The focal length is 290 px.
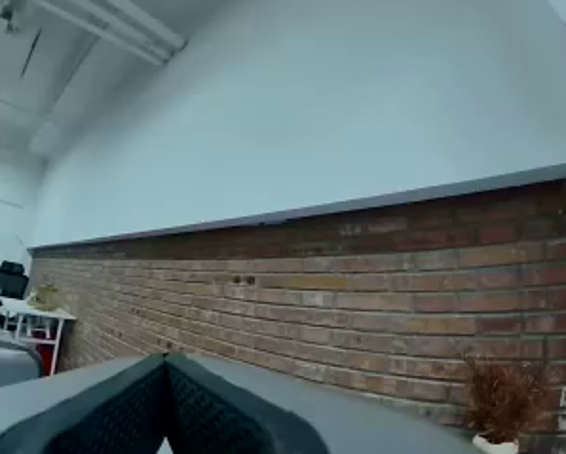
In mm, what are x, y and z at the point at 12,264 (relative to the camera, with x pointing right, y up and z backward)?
(-3485, -576, -2644)

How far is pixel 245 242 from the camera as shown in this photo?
1.239 metres

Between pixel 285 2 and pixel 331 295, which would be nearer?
pixel 331 295

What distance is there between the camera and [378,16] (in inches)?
38.43

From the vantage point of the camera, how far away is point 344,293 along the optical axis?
97.4 cm

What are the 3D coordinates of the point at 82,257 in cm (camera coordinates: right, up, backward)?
(-178.3, -30.6, -216.7)

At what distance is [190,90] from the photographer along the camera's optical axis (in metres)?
1.560

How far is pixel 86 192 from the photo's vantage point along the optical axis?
215.3 centimetres

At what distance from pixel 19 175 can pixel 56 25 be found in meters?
3.022

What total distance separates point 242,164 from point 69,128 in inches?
133.83

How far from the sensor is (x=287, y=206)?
101.0cm

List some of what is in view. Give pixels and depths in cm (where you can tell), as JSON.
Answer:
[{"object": "plant", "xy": [498, 405]}, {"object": "wall", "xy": [354, 302], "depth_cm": 95.1}]

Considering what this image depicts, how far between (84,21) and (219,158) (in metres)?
1.476

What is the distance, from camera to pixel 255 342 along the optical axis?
108.2 cm

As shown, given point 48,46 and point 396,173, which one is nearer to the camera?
point 396,173

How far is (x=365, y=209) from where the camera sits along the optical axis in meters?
1.009

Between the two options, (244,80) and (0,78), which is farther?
(0,78)

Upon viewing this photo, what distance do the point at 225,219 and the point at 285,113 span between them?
486 mm
